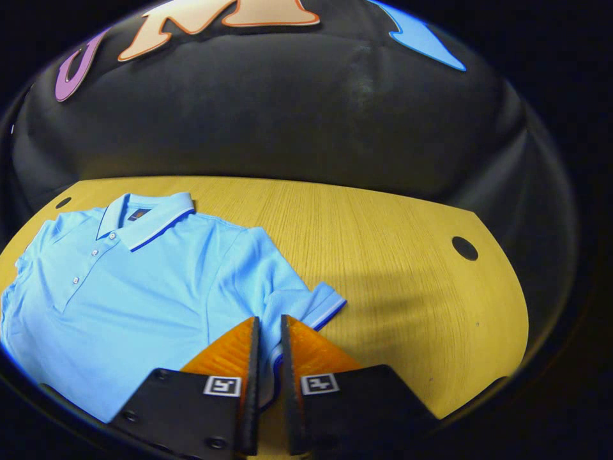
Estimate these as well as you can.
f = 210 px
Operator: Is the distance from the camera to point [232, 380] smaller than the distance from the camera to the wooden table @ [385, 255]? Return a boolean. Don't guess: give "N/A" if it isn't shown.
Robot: True
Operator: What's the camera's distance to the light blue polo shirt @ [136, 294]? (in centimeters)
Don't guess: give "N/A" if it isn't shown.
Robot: Roughly 13.0 cm
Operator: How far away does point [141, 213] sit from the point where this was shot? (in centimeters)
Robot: Roughly 22.4 cm
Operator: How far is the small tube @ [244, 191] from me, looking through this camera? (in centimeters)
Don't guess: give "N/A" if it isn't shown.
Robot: N/A
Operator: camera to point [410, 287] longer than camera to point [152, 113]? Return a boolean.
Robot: False
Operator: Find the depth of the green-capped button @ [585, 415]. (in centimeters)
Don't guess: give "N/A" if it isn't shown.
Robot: N/A
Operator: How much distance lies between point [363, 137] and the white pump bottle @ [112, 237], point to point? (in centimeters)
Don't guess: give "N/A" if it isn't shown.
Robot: N/A
